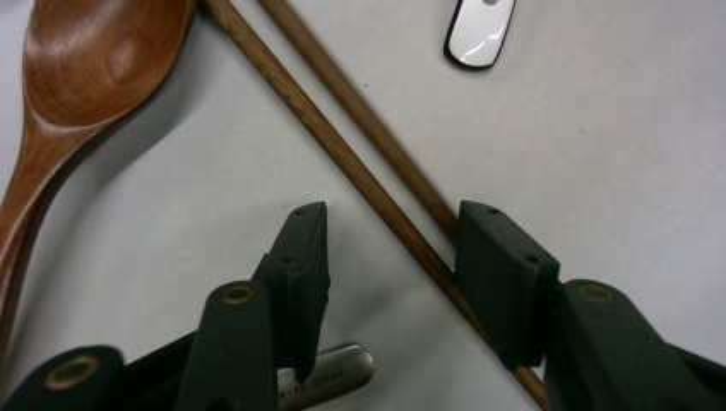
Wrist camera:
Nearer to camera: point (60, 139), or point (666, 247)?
Point (60, 139).
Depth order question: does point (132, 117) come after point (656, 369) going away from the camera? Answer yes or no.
Yes.
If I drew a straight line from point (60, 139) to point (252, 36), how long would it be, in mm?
56 millimetres.
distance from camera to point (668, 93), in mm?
124 millimetres.
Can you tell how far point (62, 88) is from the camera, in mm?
93 millimetres.
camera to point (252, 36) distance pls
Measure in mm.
107 millimetres.
